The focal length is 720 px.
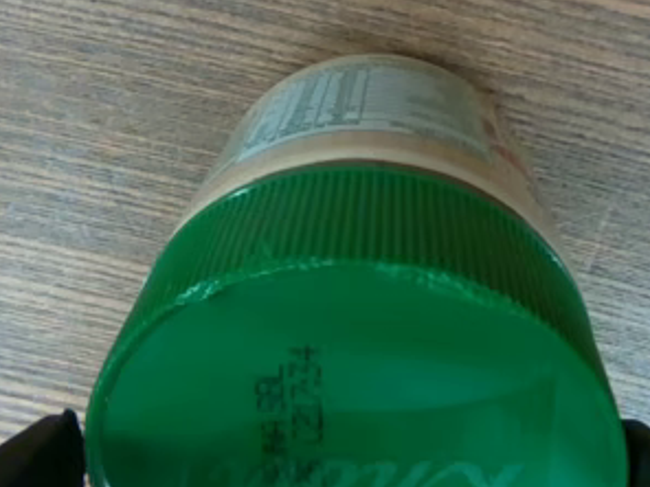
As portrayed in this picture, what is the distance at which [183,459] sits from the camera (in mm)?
85

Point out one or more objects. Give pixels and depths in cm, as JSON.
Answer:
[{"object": "green lid", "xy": [352, 413], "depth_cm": 8.2}]

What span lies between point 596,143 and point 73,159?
4.60 inches

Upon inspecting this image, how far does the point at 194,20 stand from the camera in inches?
5.73

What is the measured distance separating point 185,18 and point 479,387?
0.102m

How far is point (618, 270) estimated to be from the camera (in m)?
0.165

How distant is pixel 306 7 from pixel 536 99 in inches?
2.03

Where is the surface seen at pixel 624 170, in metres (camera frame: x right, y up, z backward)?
(0.065, 0.016, -0.152)

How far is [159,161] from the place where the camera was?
0.532 ft

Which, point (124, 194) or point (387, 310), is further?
point (124, 194)

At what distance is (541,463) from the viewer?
0.083 metres

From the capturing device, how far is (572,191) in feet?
0.512

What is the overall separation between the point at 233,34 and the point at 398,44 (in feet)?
0.112

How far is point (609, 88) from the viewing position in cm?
14.4

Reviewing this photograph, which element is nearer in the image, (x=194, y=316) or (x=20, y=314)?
(x=194, y=316)

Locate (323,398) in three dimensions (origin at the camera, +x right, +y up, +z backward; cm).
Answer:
(0.0, -1.7, -8.1)

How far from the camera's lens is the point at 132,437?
84 millimetres

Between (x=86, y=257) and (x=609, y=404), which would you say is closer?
(x=609, y=404)
